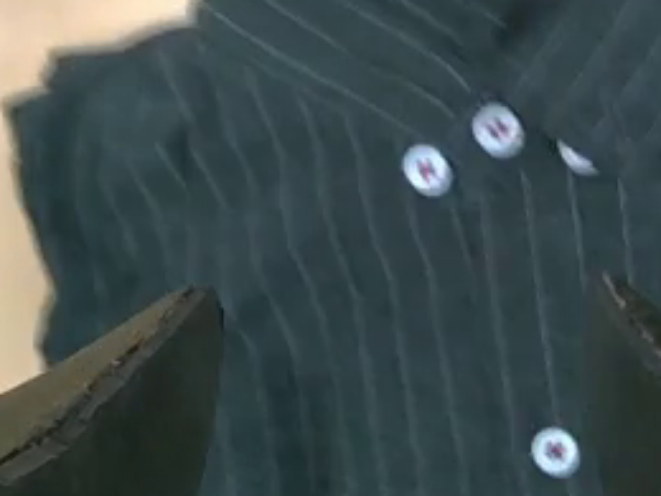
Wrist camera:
The camera sees the spot at pixel [90, 354] at a depth of 0.118 m.
The camera sees the spot at pixel [619, 454] at a depth of 0.121 m.
The camera sees the spot at pixel [647, 220] at a depth of 0.239 m.
The camera sees the spot at pixel [184, 220] at a depth of 0.287 m.
The camera sees the spot at pixel [242, 347] at a depth of 0.290 m.
The camera sees the spot at pixel [275, 148] at a depth of 0.277 m.
The vector from the spot at pixel [619, 454] to the spot at pixel [296, 143] has a length of 0.168 m.
